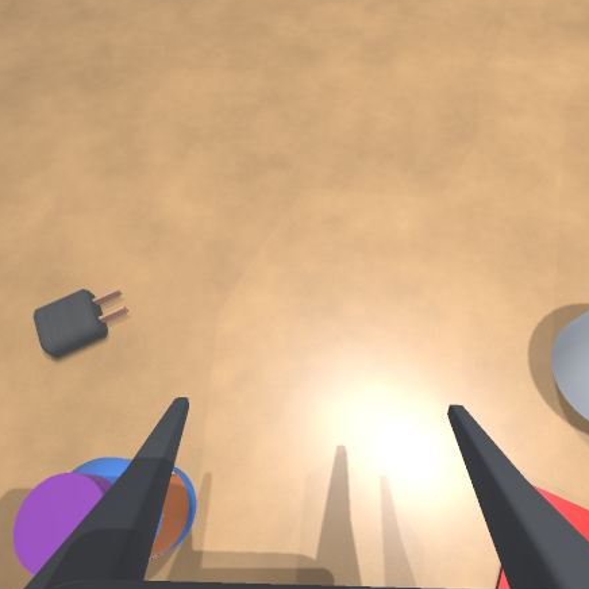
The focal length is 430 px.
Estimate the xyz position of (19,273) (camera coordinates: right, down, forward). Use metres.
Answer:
(-0.180, -0.014, 0.279)

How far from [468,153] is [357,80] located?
0.105 metres

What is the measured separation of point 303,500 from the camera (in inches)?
8.64

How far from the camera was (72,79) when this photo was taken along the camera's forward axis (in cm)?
35.0

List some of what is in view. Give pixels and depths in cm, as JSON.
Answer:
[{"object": "charger", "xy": [73, 322], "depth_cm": 24.1}, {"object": "bottle", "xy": [74, 501], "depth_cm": 13.9}]

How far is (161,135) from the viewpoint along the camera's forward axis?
0.321 m

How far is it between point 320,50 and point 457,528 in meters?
0.347

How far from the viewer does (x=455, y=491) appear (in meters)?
0.219

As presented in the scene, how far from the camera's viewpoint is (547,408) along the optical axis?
23.3cm

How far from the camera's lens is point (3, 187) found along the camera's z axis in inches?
12.13

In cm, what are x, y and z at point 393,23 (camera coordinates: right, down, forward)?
(8.2, -22.5, 36.0)

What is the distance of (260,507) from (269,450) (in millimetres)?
28

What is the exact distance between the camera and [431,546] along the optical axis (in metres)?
0.209

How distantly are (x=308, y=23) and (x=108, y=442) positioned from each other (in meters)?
0.355

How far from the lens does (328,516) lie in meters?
0.216
